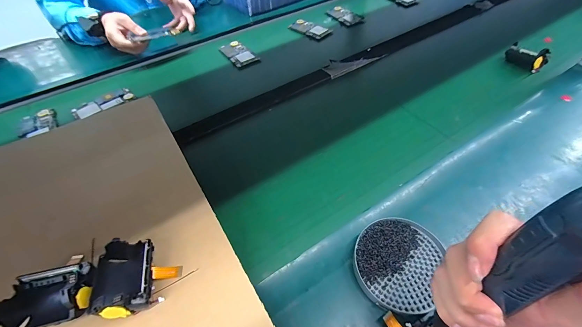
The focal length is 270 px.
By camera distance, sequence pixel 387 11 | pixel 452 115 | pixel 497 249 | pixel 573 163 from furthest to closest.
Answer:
pixel 387 11, pixel 452 115, pixel 573 163, pixel 497 249

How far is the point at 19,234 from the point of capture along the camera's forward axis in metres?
0.348

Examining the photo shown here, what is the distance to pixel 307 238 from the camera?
39.2 centimetres

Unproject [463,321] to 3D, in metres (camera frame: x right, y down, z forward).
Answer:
(0.125, 0.114, 0.198)

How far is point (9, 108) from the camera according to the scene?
1.998ft

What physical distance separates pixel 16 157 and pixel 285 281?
1.566ft

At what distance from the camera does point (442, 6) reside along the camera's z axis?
907 mm

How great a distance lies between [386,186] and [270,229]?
0.192 meters

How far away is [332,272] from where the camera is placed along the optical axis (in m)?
0.347

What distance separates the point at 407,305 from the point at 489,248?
0.175 metres

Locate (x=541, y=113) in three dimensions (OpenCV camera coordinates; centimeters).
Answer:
(46.0, -9.3, 50.4)

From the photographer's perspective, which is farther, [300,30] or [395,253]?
[300,30]

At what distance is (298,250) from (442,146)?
0.309 meters

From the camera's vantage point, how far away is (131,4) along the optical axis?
2.925ft

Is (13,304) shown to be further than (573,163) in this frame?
No

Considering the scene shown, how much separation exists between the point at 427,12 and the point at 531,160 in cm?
67.2

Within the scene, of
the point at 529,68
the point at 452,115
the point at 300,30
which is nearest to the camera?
the point at 452,115

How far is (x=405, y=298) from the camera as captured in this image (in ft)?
1.044

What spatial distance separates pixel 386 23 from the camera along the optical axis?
93.9cm

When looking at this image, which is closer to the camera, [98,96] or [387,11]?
[98,96]

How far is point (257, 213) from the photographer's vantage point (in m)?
0.426

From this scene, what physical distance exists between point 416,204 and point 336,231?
0.125 metres

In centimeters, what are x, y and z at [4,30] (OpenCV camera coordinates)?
(-77.5, -36.1, 74.1)
